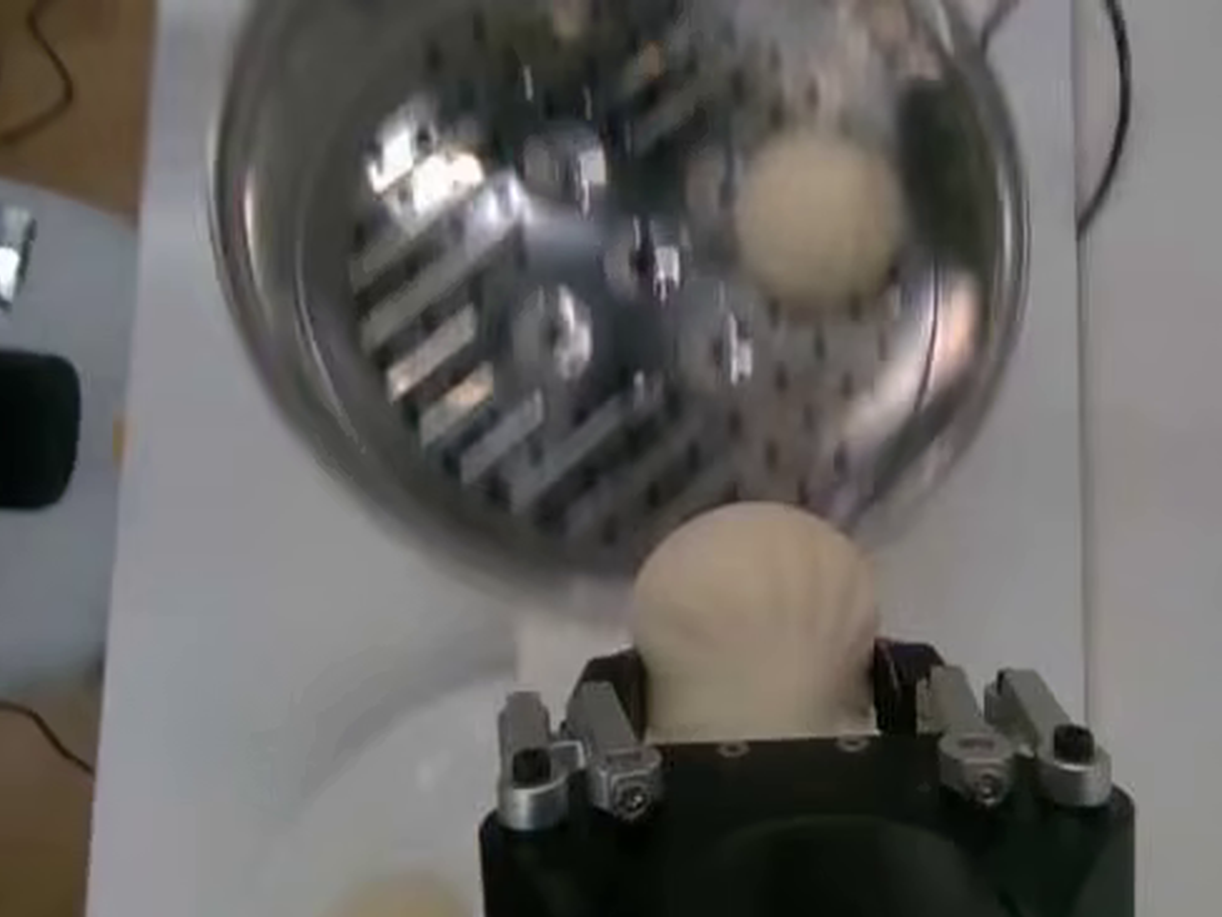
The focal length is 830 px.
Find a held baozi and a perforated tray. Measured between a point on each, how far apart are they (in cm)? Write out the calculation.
Held baozi: at (752, 620), depth ≈ 22.0 cm
Perforated tray: at (539, 352), depth ≈ 35.9 cm
Offset in the image plane ≈ 12.7 cm
Depth offset = 35.9 - 22.0 = 13.9 cm
Straight-line distance = √(offset in the image plane² + depth offset²) = √(12.7² + 13.9²) = 18.8 cm
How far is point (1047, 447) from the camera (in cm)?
57.3
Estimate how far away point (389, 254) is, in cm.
35.0
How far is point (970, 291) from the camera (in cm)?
32.1
